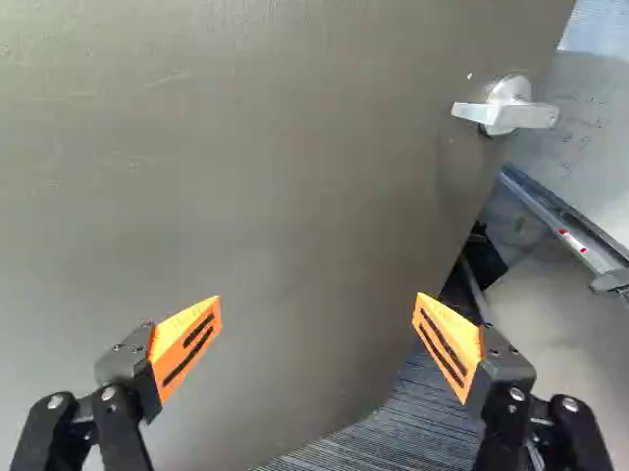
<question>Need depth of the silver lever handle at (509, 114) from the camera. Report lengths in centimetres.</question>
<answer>Approximately 32.1 cm</answer>
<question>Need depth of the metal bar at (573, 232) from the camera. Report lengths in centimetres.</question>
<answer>Approximately 79.2 cm</answer>
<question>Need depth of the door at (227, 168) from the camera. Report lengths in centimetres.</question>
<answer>Approximately 27.7 cm</answer>
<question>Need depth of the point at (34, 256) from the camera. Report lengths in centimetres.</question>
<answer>Approximately 24.9 cm</answer>
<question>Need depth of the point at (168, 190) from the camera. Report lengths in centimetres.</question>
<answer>Approximately 26.6 cm</answer>
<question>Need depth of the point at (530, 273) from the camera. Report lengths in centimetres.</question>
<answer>Approximately 120.2 cm</answer>
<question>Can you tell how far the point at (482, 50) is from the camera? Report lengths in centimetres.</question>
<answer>Approximately 32.3 cm</answer>
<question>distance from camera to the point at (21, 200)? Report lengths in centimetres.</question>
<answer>Approximately 22.2 cm</answer>
